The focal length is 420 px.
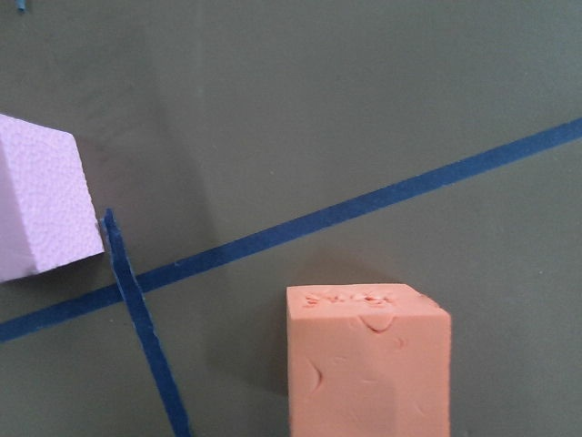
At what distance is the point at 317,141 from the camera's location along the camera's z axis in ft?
0.692

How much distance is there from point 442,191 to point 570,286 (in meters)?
0.085

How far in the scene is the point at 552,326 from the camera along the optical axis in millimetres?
220

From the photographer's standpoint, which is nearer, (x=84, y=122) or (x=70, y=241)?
(x=70, y=241)

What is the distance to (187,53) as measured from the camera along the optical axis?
206mm

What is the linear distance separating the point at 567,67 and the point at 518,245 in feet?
0.306

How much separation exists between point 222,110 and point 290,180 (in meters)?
0.048

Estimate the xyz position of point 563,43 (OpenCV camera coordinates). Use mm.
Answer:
(138, -90, 212)

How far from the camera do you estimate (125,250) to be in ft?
0.691

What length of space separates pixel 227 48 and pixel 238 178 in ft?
0.209

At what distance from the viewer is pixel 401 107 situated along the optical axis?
211 millimetres

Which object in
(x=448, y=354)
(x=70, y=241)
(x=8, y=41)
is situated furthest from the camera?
(x=8, y=41)

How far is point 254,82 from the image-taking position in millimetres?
208

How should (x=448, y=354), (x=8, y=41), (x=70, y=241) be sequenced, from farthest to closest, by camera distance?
(x=8, y=41) → (x=70, y=241) → (x=448, y=354)

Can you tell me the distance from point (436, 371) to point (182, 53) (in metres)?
0.181

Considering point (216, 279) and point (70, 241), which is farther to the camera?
point (216, 279)

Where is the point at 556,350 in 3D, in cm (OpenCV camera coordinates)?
(14.0, 6.9, 22.1)

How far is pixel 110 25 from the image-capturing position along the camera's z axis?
0.670 ft

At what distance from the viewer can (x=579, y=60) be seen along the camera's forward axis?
0.699 feet

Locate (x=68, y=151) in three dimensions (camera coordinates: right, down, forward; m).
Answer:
(-0.104, -0.032, 0.197)

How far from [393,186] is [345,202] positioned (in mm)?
26

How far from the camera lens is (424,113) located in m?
0.212

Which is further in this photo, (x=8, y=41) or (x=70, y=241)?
(x=8, y=41)
